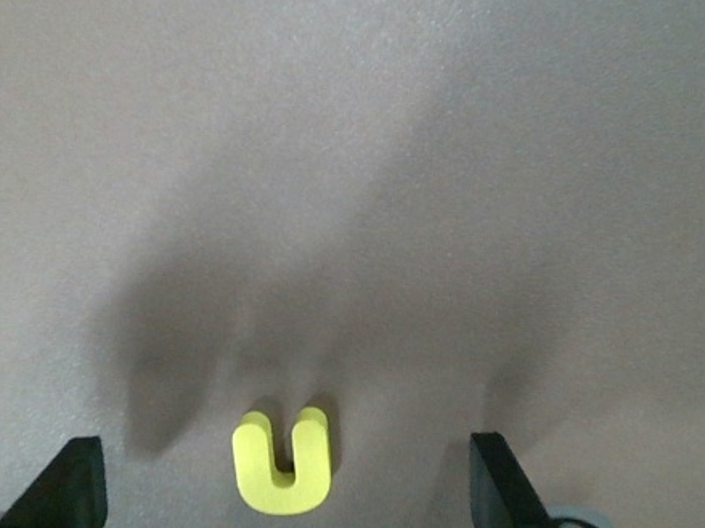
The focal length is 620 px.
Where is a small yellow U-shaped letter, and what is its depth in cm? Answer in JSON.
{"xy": [273, 491], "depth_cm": 15.2}
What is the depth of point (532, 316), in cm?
15.3
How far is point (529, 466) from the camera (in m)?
0.157
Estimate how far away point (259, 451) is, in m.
0.152
